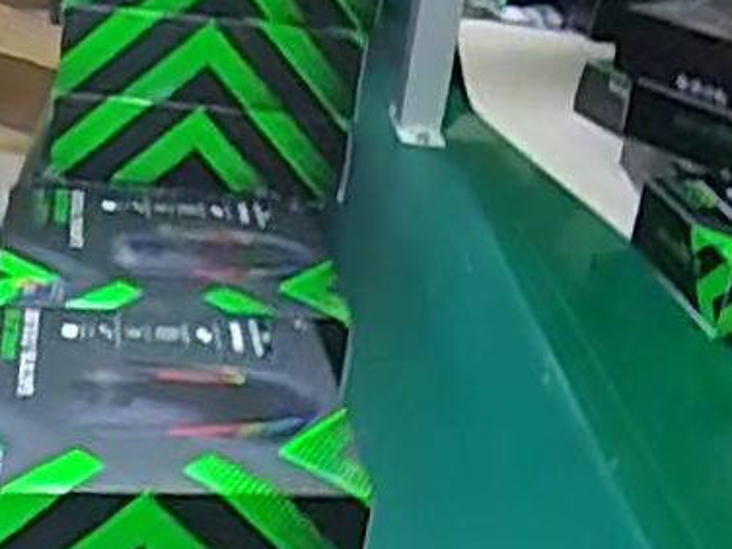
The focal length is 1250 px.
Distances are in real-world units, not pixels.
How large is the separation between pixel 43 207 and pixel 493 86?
25.81 inches

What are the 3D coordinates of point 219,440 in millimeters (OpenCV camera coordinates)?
(-62, 70, 522)

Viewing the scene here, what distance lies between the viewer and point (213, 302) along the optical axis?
63.3cm

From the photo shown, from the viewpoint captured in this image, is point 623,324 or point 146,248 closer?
point 146,248

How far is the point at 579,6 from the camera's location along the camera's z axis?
1.379m

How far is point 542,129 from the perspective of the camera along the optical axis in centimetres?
127.2

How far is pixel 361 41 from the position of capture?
763mm

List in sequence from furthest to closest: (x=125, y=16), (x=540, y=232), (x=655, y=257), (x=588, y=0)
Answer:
(x=588, y=0), (x=540, y=232), (x=655, y=257), (x=125, y=16)

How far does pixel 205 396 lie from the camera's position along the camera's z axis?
550 mm

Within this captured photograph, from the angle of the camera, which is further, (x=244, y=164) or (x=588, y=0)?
(x=588, y=0)

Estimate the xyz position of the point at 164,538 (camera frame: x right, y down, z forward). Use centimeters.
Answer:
(-8.1, 10.5, 49.3)

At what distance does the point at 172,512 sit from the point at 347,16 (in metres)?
0.370

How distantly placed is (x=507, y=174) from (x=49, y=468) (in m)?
0.729

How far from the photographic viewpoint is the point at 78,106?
73.8 centimetres

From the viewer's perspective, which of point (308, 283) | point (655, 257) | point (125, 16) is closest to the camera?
point (308, 283)

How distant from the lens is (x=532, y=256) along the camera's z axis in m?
1.038

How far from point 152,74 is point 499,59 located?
63.0cm

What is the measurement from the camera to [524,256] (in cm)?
104.7

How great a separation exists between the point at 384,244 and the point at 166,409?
0.420 meters

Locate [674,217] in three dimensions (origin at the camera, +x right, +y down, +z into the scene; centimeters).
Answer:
(21.8, -4.0, 90.3)

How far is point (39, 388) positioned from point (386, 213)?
0.494m

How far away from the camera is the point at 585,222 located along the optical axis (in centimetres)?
102.7

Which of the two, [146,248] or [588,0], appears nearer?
[146,248]
